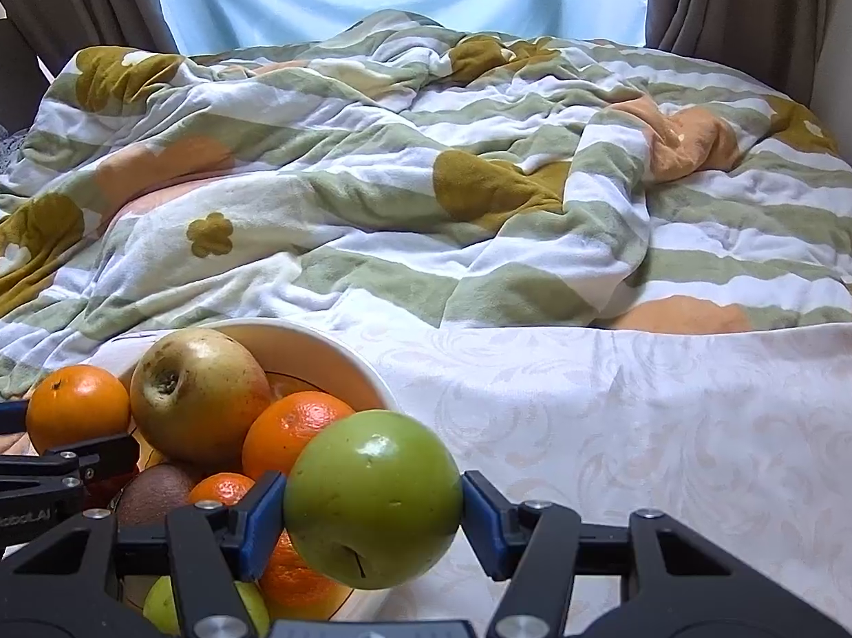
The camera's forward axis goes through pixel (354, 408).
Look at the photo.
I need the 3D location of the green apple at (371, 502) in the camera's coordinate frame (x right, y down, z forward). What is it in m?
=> (0.001, 0.033, 0.116)
